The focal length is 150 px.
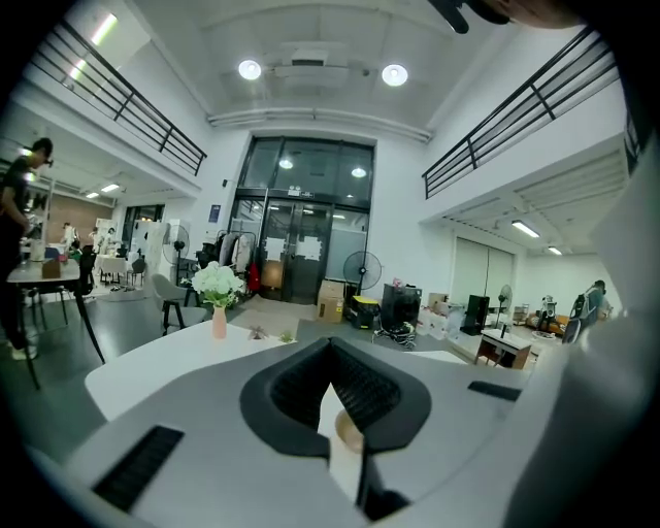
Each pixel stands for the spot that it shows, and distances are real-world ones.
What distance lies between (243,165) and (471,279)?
24.973ft

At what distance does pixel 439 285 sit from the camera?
12.016 feet

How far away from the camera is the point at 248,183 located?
3930 millimetres

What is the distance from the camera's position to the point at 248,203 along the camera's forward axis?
3888 millimetres

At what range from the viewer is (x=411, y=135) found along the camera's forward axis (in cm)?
342.1

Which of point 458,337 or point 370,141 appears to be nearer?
point 458,337

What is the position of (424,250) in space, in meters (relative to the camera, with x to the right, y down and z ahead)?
(2.467, -0.296, 3.655)

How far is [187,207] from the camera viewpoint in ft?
11.378

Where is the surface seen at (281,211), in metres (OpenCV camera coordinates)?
(-1.214, -1.284, 3.858)

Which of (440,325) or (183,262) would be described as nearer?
(440,325)

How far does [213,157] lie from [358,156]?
425.2cm

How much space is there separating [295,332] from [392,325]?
1.754 metres

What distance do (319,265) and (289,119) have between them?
4204mm

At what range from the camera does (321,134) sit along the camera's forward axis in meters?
3.726

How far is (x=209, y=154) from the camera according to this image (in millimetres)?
3489

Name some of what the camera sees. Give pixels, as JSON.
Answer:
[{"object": "bowl", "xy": [350, 432]}]

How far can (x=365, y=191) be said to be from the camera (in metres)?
3.963
